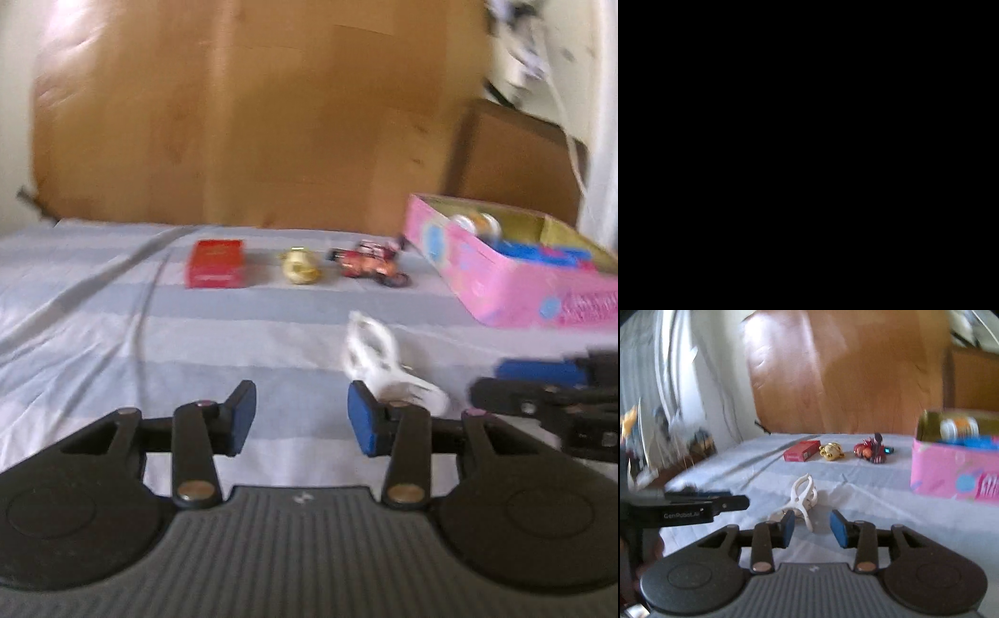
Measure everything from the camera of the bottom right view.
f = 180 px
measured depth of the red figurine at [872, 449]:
0.307 m
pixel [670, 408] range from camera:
0.865 m
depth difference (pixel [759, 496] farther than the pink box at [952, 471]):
0.129 m
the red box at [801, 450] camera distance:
0.393 m
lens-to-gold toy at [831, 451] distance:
0.356 m
